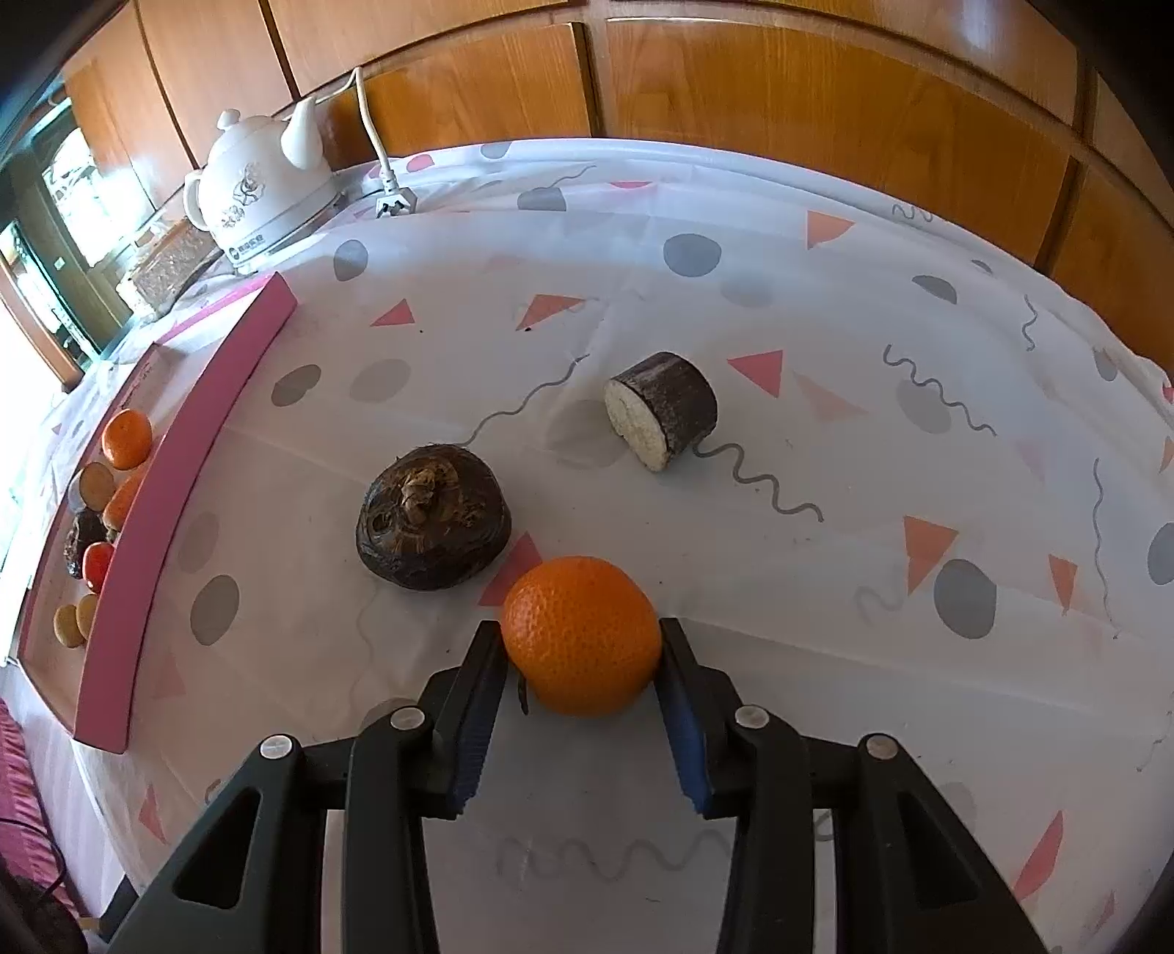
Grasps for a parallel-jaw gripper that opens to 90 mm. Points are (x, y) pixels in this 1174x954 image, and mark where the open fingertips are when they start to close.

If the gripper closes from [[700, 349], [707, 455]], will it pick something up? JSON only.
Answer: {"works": false, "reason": "slips"}

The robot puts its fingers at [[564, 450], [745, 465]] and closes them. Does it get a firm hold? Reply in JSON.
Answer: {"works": false, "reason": "slips"}

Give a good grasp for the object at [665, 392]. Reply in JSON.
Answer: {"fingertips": [[573, 414], [744, 432]]}

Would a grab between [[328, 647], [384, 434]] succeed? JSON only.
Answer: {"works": false, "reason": "slips"}

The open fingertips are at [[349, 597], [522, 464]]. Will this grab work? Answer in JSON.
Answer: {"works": true}

